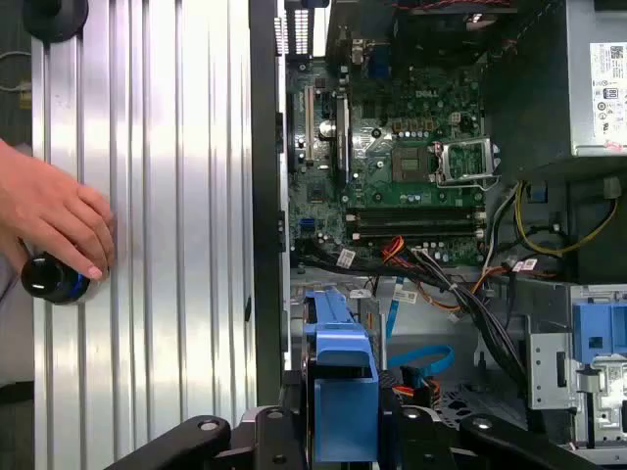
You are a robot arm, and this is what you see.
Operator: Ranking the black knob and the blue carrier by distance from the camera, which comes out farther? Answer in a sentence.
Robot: In this photo, of the black knob and the blue carrier, the more distant one is the black knob.
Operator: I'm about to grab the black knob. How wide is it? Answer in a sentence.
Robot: A grasp on the black knob requires a jaw opening of about 4.3 cm.
